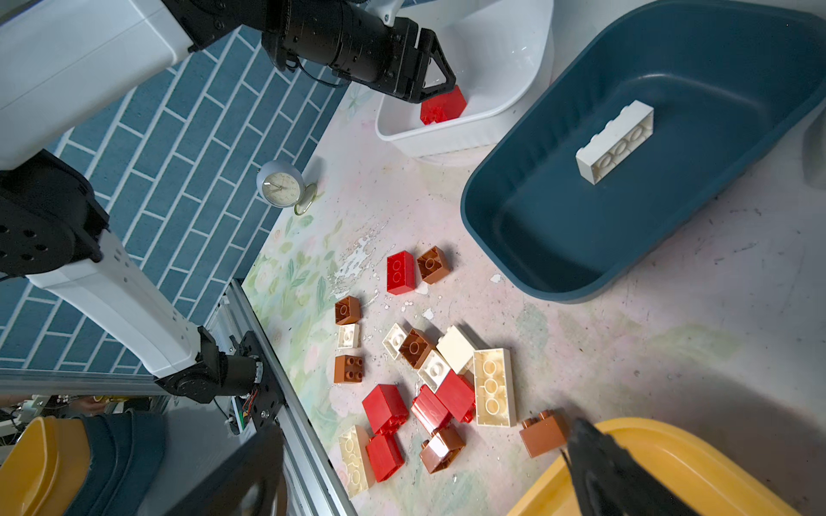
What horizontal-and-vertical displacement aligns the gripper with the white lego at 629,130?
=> Right by 18.9 cm, then up by 7.6 cm.
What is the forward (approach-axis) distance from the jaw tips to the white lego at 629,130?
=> Around 21.8 cm.
